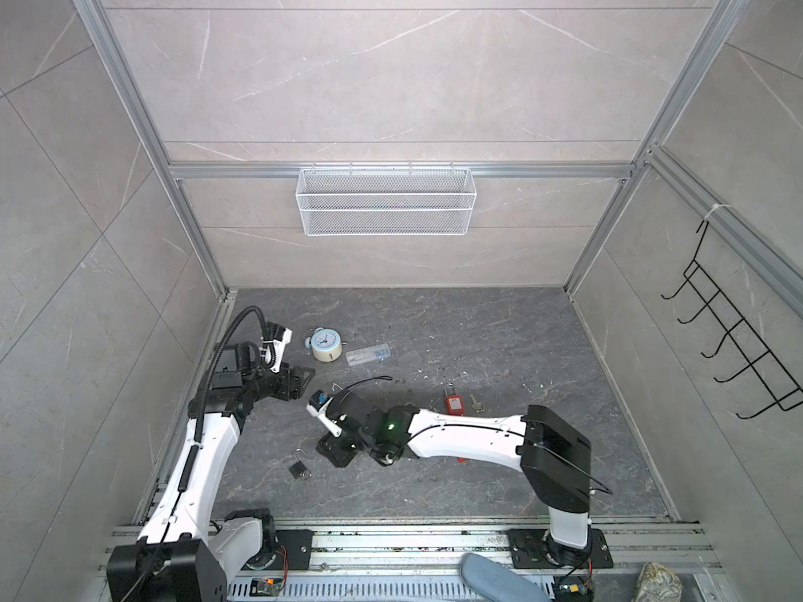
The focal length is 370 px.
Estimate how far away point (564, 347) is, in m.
1.088
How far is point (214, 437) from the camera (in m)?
0.508
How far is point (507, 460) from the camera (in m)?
0.484
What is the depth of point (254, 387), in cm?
66.1
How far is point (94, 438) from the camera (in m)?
0.728
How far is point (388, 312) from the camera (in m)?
1.168
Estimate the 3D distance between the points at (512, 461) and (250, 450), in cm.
65.0
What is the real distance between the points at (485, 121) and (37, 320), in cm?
97.1
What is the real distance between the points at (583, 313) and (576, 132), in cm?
59.3
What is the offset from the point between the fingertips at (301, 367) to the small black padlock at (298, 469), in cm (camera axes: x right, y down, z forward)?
-1.6, 24.3, 4.1
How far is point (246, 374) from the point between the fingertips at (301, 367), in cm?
17.5
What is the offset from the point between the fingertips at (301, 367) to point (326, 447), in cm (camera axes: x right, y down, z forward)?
7.4, 13.8, -11.4
